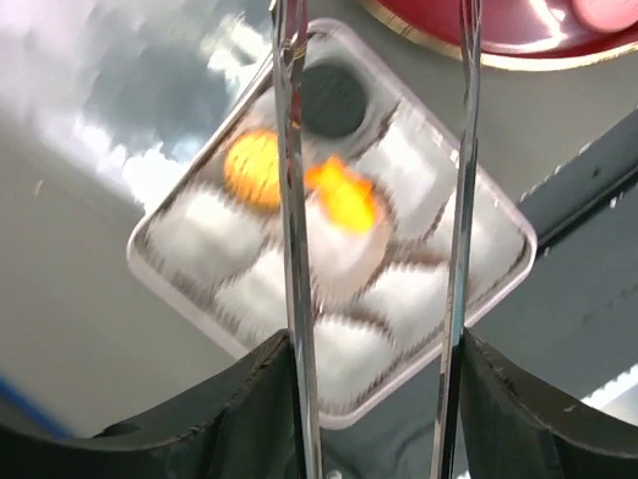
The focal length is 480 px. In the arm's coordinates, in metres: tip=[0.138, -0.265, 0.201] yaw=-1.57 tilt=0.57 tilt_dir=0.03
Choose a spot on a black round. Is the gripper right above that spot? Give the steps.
Black round: at (334, 99)
Spot straight below the gripper: (383, 234)
Offset right in the image ≈ -0.029 m
Offset up in the image ≈ 0.080 m
Image right, in the arm's axes = (cos(yaw), sin(yaw)) = (cos(-1.57), sin(-1.57)) = (0.001, -1.000)
Image up, in the arm's axes = (-sin(yaw), cos(yaw)) = (1.000, 0.001)
Move = offset right * image right + offset up * image up = -0.029 * (0.001, -1.000) + 0.080 * (1.000, 0.001) = (0.080, 0.029) m
Target = tip + move = (0.138, -0.265) + (0.080, 0.029) = (0.218, -0.236) m
Distance to move = sqrt(0.080^2 + 0.029^2) = 0.085 m
Lined up (within 0.02 m)? 0.085 >= 0.02, so no
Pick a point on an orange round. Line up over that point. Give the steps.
Orange round: at (252, 154)
Spot straight below the gripper: (383, 234)
Offset right in the image ≈ -0.081 m
Offset up in the image ≈ 0.048 m
Image right, in the arm's axes = (cos(yaw), sin(yaw)) = (cos(-1.57), sin(-1.57)) = (0.001, -1.000)
Image up, in the arm's axes = (-sin(yaw), cos(yaw)) = (1.000, 0.001)
Move = offset right * image right + offset up * image up = -0.081 * (0.001, -1.000) + 0.048 * (1.000, 0.001) = (0.048, 0.081) m
Target = tip + move = (0.138, -0.265) + (0.048, 0.081) = (0.186, -0.184) m
Distance to move = sqrt(0.048^2 + 0.081^2) = 0.094 m
Lined up before the move (within 0.02 m)? 0.094 >= 0.02, so no
